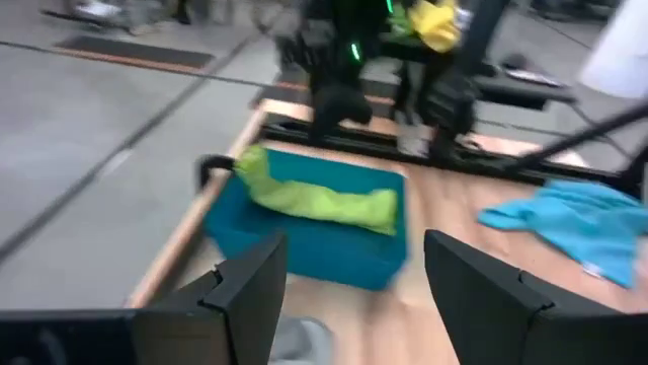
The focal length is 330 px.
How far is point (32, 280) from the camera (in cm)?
124.5
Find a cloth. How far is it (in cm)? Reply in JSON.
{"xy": [583, 216], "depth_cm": 54.1}
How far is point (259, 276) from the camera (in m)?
0.076
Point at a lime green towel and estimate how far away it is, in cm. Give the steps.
Pixel: (307, 201)
Edges: (235, 167), (395, 220)
Size in pixels = sqrt((395 - 235)^2 + (220 - 167)^2) = 169 px
Real size ≈ 24.8 cm
Depth = focal length * real size / size in pixels = 330 * 24.8 / 169 = 48.4 cm
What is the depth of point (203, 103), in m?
2.456
